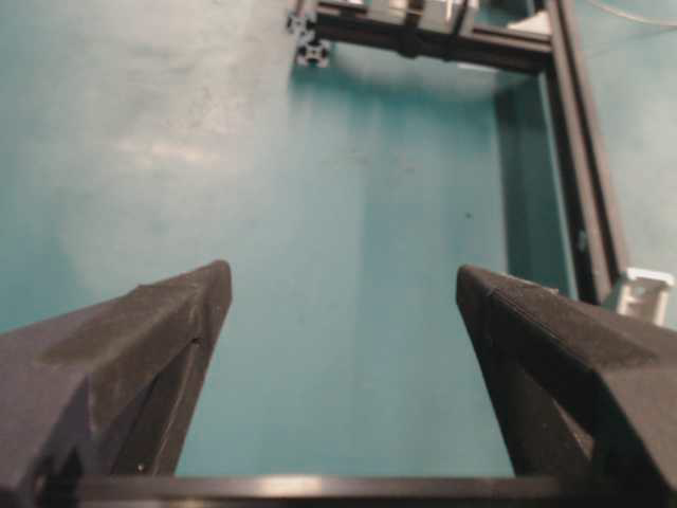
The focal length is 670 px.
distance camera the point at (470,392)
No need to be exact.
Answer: It's roughly 0.30 m from the lens.
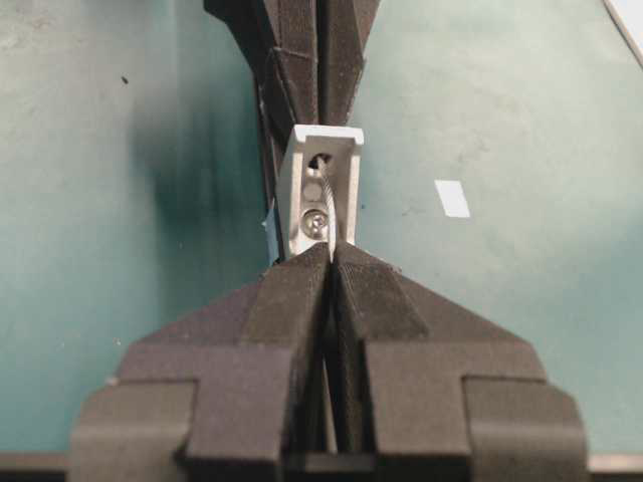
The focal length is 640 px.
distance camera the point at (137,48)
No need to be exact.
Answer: It's roughly 0.26 m from the lens.
